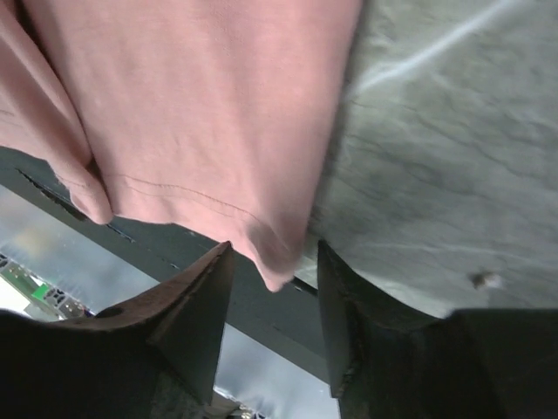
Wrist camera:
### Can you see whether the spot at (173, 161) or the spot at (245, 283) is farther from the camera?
The spot at (245, 283)

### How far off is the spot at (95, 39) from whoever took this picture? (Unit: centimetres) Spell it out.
Eleven centimetres

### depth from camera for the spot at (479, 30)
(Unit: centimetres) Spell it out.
Seven centimetres

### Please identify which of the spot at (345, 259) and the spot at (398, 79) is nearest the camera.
The spot at (398, 79)

